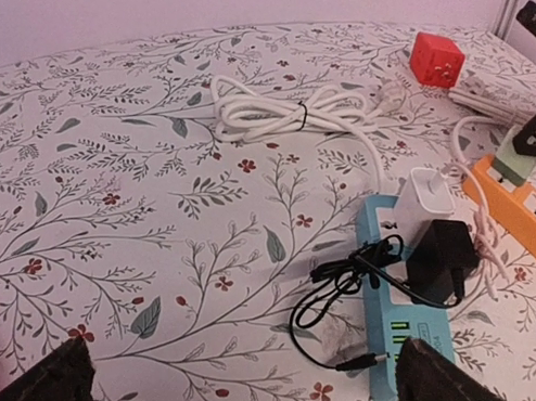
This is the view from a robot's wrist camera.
- If only the left half of the picture were kept, would the white plug at 422,198 be cropped out?
= yes
- If I crop the image to keep only what lies left of the gripper, will the black adapter at 442,259 still be in the crop?
= no
- Of the right or left border of the picture, which does the black adapter at 442,259 sit away from?
= left
- For a person standing where the camera is and facing the same way, which hand, right or left, is nearer to the white plug at 422,198?
= right
